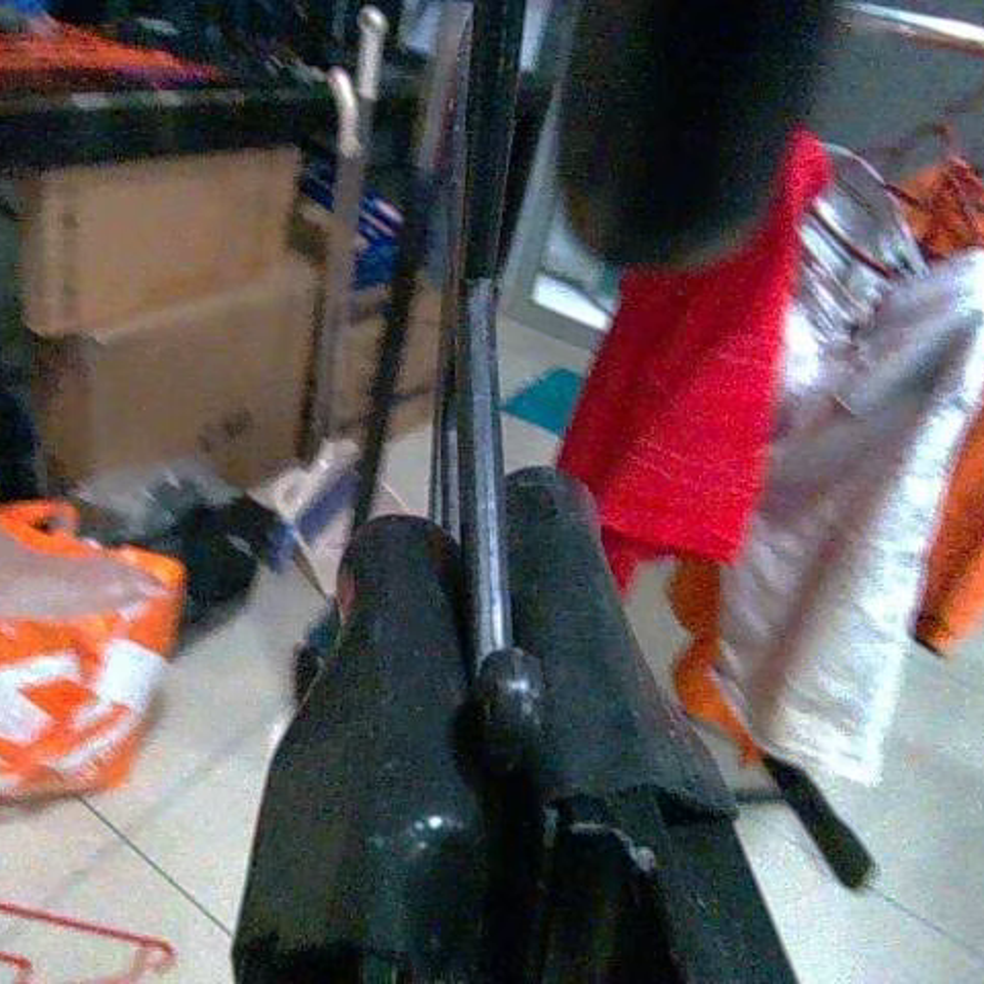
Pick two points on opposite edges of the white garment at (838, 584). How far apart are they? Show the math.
True span ≈ 41.8 cm
Opposite edges: (796, 761), (911, 277)
Span in pixels = √((911 − 796)² + (761 − 277)²) = 497 px
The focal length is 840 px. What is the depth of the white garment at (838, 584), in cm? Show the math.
Depth = focal length × true span / span in pixels = 840 × 41.8 / 497 = 70.6 cm
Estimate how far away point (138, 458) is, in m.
1.18
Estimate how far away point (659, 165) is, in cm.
11.3
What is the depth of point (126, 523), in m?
1.13
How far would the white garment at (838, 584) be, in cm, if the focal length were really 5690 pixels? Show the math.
Depth = focal length × true span / span in pixels = 5690 × 41.8 / 497 = 478.6 cm
